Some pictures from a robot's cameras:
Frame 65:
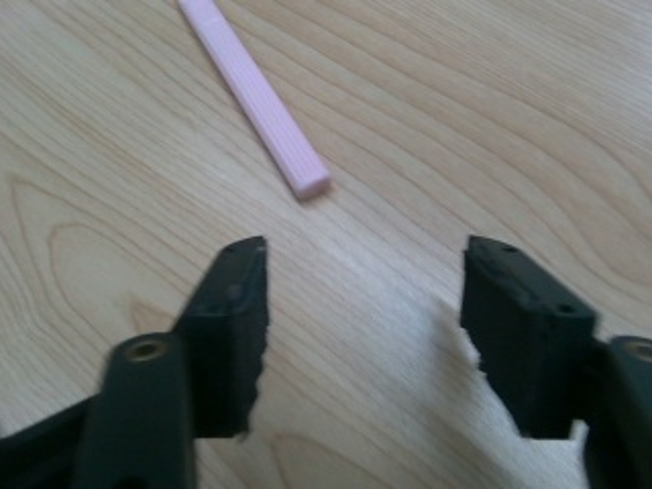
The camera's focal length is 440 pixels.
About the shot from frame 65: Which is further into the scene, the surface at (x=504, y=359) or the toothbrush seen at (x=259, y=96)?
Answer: toothbrush seen at (x=259, y=96)
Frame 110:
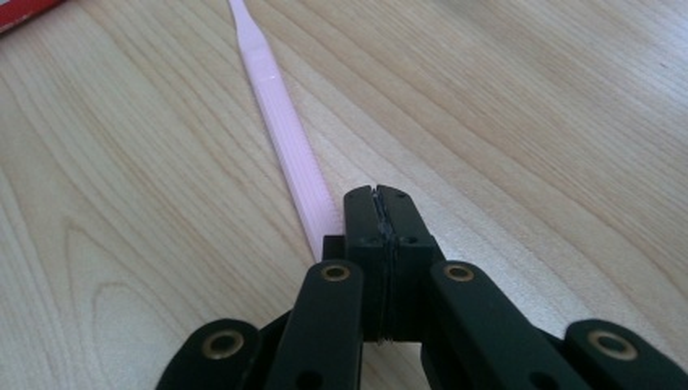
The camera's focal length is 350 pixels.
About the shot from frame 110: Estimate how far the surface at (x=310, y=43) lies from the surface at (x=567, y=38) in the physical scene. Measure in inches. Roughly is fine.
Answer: 4
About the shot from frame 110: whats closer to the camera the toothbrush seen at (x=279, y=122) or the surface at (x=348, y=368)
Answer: surface at (x=348, y=368)
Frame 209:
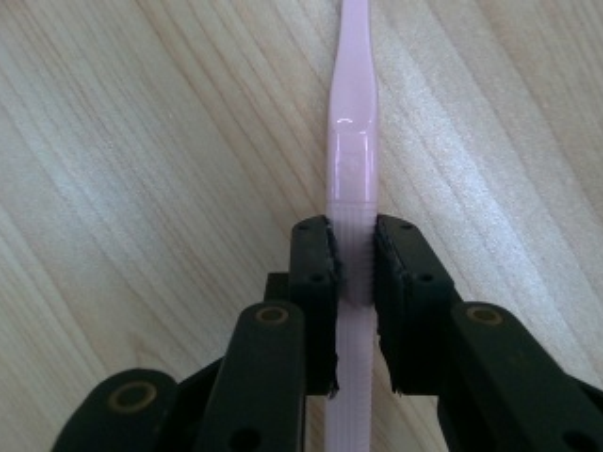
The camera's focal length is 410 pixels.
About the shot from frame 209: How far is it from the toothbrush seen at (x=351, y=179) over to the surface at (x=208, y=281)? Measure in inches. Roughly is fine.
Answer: 2
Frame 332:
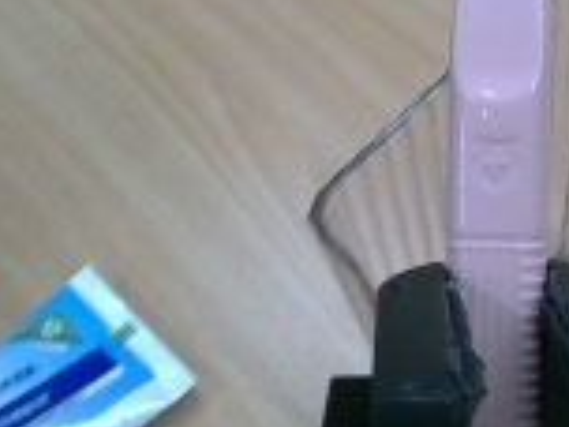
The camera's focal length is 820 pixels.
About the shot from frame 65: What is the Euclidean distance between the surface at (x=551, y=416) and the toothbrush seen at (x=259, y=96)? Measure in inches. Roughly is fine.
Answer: 5
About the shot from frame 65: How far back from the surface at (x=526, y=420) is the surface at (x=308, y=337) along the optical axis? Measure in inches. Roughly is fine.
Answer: 2
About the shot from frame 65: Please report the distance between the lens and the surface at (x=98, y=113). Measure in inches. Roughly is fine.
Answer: 7
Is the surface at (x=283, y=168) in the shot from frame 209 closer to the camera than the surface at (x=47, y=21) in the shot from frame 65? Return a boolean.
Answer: true
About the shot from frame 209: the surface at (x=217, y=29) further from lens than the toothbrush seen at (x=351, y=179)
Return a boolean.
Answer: true
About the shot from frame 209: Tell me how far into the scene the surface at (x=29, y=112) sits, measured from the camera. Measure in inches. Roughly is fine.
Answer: 5
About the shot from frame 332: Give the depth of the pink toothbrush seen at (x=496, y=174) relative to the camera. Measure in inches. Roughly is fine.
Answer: 4
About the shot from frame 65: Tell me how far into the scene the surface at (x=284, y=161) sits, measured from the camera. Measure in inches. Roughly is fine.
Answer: 6
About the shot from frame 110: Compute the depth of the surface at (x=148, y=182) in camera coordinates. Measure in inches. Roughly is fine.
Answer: 5
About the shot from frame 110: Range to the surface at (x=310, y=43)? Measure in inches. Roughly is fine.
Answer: 6
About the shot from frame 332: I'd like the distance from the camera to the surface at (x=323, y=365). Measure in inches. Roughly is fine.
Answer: 10
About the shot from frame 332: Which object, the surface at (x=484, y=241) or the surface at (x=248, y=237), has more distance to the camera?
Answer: surface at (x=248, y=237)
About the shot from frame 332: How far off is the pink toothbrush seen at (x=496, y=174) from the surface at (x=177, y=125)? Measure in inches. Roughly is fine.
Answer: 9
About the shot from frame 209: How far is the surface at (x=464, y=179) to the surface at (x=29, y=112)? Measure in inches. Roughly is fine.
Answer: 5
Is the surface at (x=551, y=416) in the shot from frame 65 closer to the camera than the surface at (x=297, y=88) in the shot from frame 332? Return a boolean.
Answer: true
